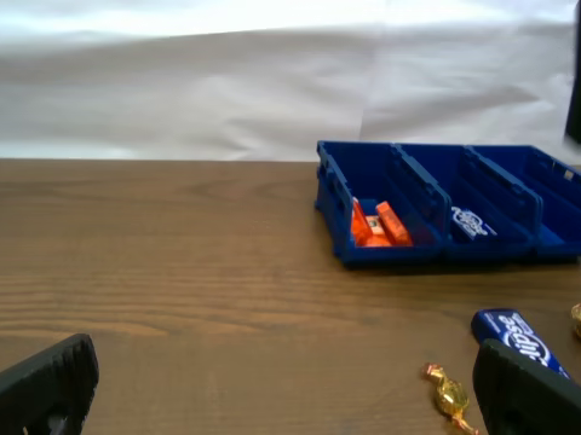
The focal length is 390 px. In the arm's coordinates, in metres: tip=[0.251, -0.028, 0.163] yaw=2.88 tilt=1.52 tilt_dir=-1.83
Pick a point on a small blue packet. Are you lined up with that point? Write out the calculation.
Small blue packet: pixel (499, 324)
Where the gripper would land if it went straight down: below the picture
Gap right in the picture: about 0.179 m
Gap up in the picture: about 0.177 m
Picture right, in the arm's axes = (cos(yaw), sin(yaw)) = (cos(2.88), sin(2.88)) = (-0.966, 0.259)
Picture up, in the arm's axes = (-sin(yaw), cos(yaw)) = (-0.259, -0.966)
Move = gap right * picture right + gap up * picture up = 0.179 * (-0.966, 0.259) + 0.177 * (-0.259, -0.966) = (-0.219, -0.125) m
New position = tip + move = (0.251, -0.028) + (-0.219, -0.125) = (0.032, -0.153) m
Length of the move = sqrt((-0.219)^2 + (-0.125)^2) = 0.252 m
Lined up (within 0.02 m)? 0.252 >= 0.02, so no
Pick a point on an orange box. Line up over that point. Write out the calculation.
Orange box: pixel (397, 233)
Where the gripper would land if it went straight down: below the picture
Gap right in the picture: about 0.117 m
Gap up in the picture: about 0.292 m
Picture right, in the arm's axes = (cos(yaw), sin(yaw)) = (cos(2.88), sin(2.88)) = (-0.966, 0.259)
Picture up, in the arm's axes = (-sin(yaw), cos(yaw)) = (-0.259, -0.966)
Move = gap right * picture right + gap up * picture up = 0.117 * (-0.966, 0.259) + 0.292 * (-0.259, -0.966) = (-0.189, -0.252) m
New position = tip + move = (0.251, -0.028) + (-0.189, -0.252) = (0.062, -0.280) m
Length of the move = sqrt((-0.189)^2 + (-0.252)^2) = 0.315 m
Lined up before moving (within 0.02 m)? 0.315 >= 0.02, so no
